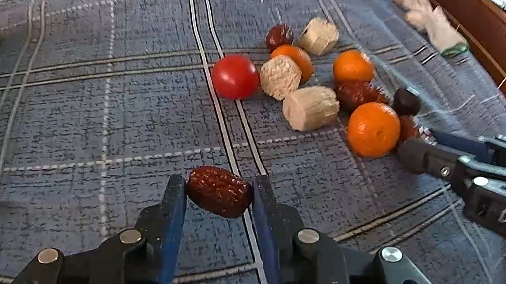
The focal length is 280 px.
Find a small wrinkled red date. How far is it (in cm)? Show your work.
Location: (219, 197)
Endpoints: (208, 211), (228, 171)
Apparent span = √((228 − 208)² + (211 − 171)²) = 45 px
Physical span ≈ 2.0 cm
Depth = focal length × physical span / apparent span = 280 × 2.0 / 45 = 12.4 cm
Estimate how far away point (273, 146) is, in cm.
16.5
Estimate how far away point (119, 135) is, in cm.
15.6
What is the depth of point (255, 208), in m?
0.10
